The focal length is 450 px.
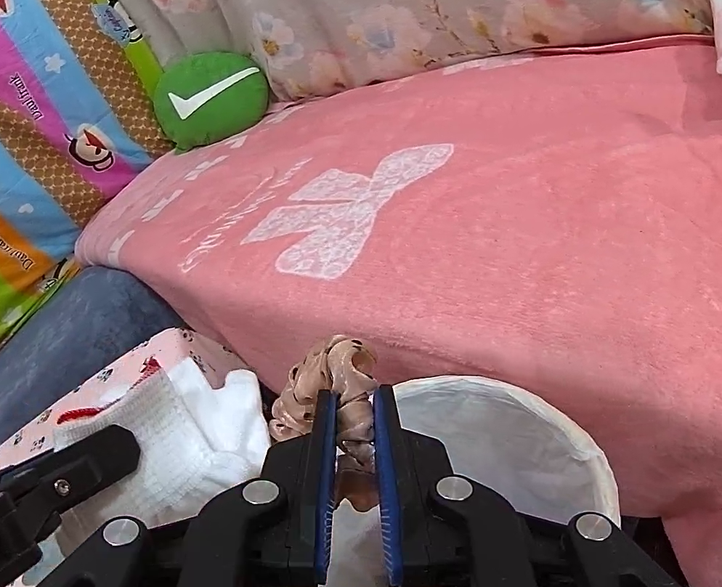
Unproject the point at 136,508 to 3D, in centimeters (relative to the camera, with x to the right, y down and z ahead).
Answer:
(-7.7, 7.4, 12.8)

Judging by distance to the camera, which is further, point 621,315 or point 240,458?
point 621,315

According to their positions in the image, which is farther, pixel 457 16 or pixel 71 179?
pixel 71 179

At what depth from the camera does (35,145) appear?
90.3cm

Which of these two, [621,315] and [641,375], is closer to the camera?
[641,375]

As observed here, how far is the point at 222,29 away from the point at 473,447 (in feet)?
4.216

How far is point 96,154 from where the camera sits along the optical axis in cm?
106.1

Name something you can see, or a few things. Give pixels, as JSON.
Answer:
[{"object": "peach scrunchie", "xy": [343, 359]}]

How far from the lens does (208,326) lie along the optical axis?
0.674 metres

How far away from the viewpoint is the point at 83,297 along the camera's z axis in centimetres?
89.9

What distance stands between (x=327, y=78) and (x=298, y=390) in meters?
1.127

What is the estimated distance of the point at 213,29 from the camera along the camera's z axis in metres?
1.116

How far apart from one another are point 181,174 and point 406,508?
1.136 meters

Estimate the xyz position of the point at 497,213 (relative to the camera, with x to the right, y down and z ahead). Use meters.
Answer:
(0.132, -0.078, 0.419)

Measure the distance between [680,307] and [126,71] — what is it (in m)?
1.403

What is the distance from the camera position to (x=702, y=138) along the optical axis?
1.165 ft

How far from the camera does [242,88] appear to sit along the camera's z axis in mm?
1171

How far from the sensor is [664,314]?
0.259 meters
